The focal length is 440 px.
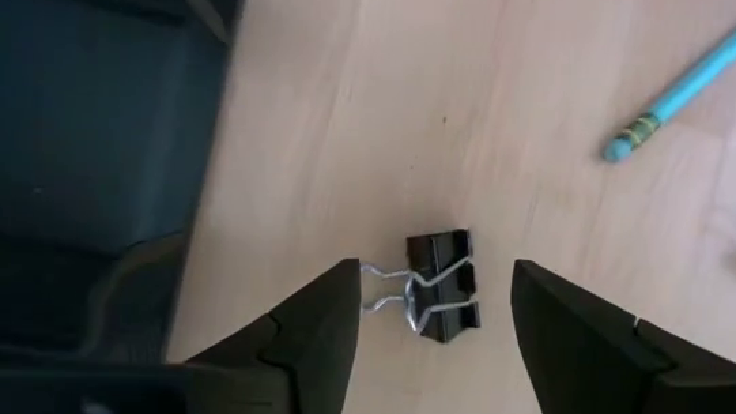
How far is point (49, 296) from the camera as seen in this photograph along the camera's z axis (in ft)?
0.44

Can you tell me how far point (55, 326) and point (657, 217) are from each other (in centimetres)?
20.0

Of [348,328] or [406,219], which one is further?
[406,219]

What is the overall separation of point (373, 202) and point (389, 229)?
1.0 cm

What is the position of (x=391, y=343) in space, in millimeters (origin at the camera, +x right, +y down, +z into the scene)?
(8, 45, 145)

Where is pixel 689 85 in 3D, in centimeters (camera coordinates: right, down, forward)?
(11.2, -4.2, 14.8)

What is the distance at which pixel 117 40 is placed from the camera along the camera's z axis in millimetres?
135

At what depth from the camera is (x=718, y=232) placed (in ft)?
0.51

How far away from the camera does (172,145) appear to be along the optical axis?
137 mm

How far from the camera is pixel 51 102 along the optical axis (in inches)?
5.28

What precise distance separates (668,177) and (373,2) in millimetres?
120

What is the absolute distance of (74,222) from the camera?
0.14 m

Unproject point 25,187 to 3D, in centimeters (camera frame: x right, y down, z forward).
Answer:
(-10.2, -0.6, 13.4)

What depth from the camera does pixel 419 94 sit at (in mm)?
145

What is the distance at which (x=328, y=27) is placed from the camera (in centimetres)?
14.2

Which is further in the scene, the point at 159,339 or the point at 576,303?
the point at 159,339

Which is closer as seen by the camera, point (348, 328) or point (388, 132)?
point (348, 328)

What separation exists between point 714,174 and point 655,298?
0.165ft

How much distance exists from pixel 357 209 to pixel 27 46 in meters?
0.11

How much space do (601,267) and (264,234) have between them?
0.379ft

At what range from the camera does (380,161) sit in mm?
144
